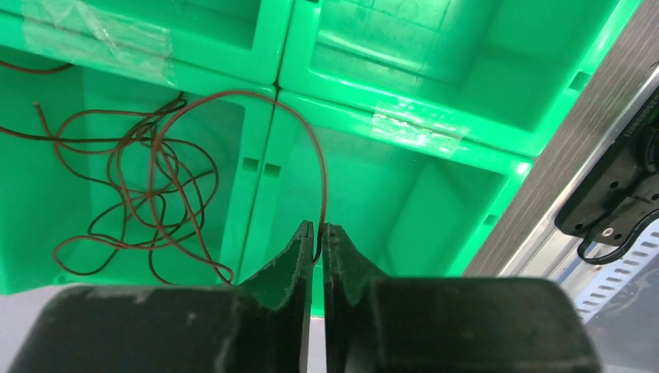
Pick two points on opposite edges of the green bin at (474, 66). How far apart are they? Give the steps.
Real span ≈ 12.3 cm
Opposite edges: (280, 78), (589, 78)
Span in pixels = 589 − 280 = 309 px
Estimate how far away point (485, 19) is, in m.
0.190
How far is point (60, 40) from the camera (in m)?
0.113
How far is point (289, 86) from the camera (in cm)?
12.7
